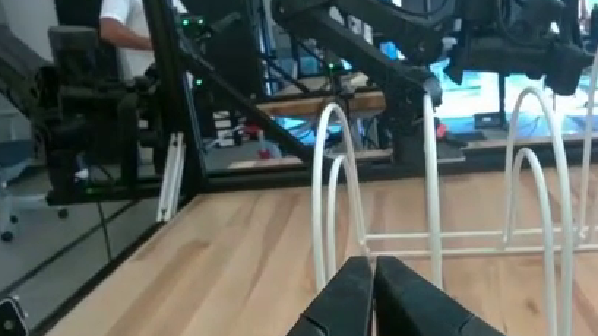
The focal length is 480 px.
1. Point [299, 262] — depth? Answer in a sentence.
It's roughly 51.8 cm from the lens.
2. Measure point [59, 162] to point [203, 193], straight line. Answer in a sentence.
That's roughly 25.3 cm.
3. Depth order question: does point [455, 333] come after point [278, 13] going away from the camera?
No.
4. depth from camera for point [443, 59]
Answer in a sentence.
It's 67.8 cm away.
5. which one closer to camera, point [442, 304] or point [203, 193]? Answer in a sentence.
Point [442, 304] is closer.
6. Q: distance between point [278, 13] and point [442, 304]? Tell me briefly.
Somewhere around 75.3 cm.
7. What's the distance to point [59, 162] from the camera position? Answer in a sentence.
I'd estimate 84.3 cm.
